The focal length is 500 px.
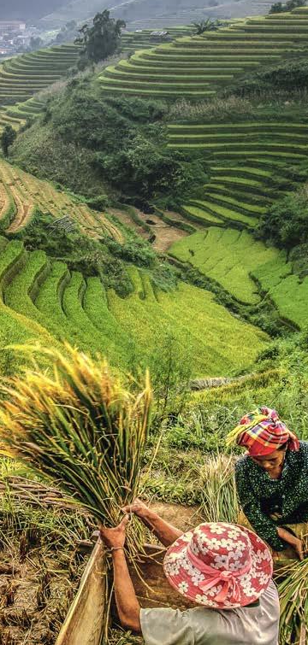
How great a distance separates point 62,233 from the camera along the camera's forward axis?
1801 cm

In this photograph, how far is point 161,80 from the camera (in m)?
34.2

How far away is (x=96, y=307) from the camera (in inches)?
568

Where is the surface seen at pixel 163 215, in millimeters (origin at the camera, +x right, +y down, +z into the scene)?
(551, -5790, 26932)

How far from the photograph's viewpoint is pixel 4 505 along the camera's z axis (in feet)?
9.10

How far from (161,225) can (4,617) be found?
24.8 metres

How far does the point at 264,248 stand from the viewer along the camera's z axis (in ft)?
72.8

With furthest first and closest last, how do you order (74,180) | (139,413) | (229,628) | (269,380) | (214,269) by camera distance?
(74,180) > (214,269) > (269,380) > (139,413) > (229,628)

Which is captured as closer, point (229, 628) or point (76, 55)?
point (229, 628)

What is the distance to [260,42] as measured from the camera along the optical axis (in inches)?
1327

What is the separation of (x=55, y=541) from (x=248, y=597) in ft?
4.63

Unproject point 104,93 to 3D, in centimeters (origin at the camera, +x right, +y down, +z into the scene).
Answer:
(-343, -1615, 3517)

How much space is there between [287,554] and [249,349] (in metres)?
12.2

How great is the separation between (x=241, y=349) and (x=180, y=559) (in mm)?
12792

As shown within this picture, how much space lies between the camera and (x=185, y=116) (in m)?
31.0

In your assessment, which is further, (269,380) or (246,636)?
(269,380)

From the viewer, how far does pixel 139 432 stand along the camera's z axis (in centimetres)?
202

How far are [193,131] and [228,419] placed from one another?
94.0 ft

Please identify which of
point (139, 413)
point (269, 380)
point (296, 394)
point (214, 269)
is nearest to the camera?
point (139, 413)

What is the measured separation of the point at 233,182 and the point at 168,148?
5364 mm

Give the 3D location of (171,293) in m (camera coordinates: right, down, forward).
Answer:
(0.66, -1.08, 18.32)

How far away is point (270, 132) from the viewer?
27928 mm

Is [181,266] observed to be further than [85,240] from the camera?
Yes
